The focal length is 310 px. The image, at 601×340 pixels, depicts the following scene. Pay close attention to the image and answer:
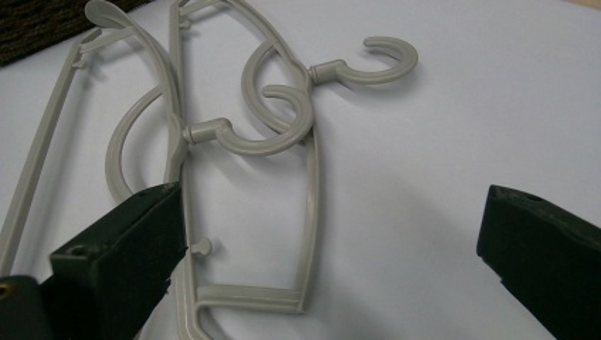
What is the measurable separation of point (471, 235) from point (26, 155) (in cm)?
30.7

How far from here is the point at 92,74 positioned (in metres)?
0.277

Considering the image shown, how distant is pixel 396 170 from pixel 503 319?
94 mm

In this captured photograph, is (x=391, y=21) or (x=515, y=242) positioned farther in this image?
(x=391, y=21)

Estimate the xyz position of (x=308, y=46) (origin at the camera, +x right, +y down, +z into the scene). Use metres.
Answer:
(0.007, -0.111, 0.276)

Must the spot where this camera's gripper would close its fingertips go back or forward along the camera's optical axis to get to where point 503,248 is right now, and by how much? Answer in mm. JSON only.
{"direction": "back", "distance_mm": 32}

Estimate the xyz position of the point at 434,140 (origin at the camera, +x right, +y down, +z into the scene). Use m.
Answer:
(0.090, -0.019, 0.206)

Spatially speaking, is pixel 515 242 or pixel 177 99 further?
pixel 177 99

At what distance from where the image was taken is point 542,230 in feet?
0.228

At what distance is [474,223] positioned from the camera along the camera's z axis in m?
0.172

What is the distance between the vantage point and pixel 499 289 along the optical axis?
5.96 inches

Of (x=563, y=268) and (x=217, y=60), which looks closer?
(x=563, y=268)

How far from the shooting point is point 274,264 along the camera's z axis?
16.8cm

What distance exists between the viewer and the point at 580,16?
27.0cm

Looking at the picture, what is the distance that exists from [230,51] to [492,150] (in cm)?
22.6

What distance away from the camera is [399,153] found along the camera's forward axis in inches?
7.97

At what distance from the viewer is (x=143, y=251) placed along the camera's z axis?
2.61 inches

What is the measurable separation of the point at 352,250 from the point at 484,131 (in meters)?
0.125

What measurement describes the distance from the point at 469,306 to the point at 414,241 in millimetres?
39

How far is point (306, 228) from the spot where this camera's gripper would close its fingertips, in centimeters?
7.0

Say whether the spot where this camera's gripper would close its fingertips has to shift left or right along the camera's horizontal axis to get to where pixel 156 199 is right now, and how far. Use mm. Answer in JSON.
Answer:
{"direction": "left", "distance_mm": 43}

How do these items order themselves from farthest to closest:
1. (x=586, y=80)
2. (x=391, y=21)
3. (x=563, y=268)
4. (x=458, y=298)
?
1. (x=391, y=21)
2. (x=586, y=80)
3. (x=458, y=298)
4. (x=563, y=268)

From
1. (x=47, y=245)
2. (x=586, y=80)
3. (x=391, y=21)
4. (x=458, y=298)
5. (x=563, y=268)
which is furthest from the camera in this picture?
(x=391, y=21)

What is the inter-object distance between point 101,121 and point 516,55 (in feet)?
1.106

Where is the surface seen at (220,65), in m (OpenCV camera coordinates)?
(-0.070, -0.091, 0.269)

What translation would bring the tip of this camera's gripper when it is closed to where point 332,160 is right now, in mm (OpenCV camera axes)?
(13, -12, 91)

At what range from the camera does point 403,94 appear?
0.765 ft
